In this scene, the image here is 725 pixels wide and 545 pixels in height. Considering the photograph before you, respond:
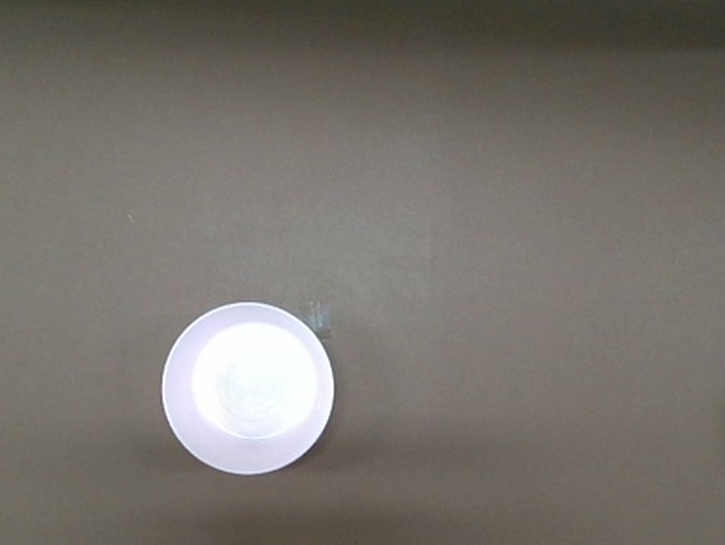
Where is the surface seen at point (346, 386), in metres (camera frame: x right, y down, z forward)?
(-0.012, 0.088, 0.513)

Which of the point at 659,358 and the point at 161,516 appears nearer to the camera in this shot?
the point at 161,516

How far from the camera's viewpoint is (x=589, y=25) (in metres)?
0.55

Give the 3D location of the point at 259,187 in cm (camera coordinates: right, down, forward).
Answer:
(-8.0, -6.4, 52.3)

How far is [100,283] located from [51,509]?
175 mm

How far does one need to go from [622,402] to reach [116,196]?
1.381 feet

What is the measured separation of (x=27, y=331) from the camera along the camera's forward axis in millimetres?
502

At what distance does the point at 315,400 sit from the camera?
50.2 cm

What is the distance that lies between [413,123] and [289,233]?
129 mm

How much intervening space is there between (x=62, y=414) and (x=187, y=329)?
0.13 m

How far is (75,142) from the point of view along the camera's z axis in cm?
51.7

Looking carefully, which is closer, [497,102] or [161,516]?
[161,516]

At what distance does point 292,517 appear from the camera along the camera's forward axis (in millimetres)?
501

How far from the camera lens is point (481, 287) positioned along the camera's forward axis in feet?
1.73

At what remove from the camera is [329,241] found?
0.52m

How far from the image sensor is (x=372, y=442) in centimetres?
51.1

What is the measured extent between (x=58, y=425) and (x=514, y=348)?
0.35 metres

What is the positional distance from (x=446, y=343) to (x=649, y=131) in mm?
231

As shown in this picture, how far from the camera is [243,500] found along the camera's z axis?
1.642ft

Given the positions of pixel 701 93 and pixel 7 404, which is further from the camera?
pixel 701 93

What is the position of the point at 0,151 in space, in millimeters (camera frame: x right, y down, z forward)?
(-277, -93, 513)
